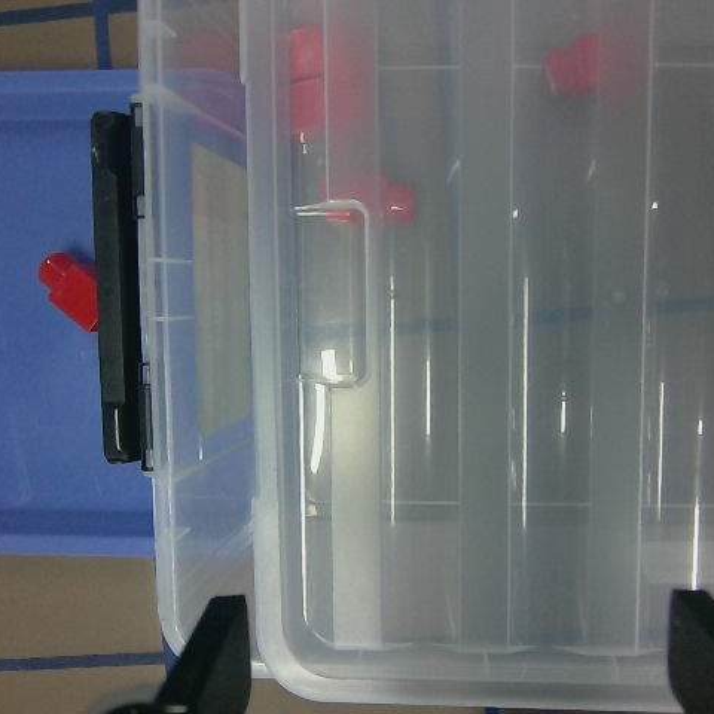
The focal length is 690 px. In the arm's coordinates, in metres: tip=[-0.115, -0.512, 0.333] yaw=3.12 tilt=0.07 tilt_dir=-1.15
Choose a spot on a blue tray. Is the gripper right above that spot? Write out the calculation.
Blue tray: at (18, 479)
Going straight down, the gripper lands at: (436, 417)
Offset right in the image ≈ -0.303 m
Offset up in the image ≈ -0.043 m
Image right, in the arm's axes = (cos(yaw), sin(yaw)) = (cos(3.12), sin(3.12)) = (-1.000, 0.022)
Image up, in the arm's axes = (-sin(yaw), cos(yaw)) = (-0.022, -1.000)
Move = offset right · image right + offset up · image up = -0.303 · (-1.000, 0.022) + (-0.043) · (-0.022, -1.000) = (0.304, 0.036) m
Goal = tip + move = (-0.115, -0.512) + (0.304, 0.036) = (0.189, -0.476) m
Distance to move = √(0.304² + 0.036²) = 0.306 m
Lined up (within 0.02 m)? 0.306 ≥ 0.02, so no
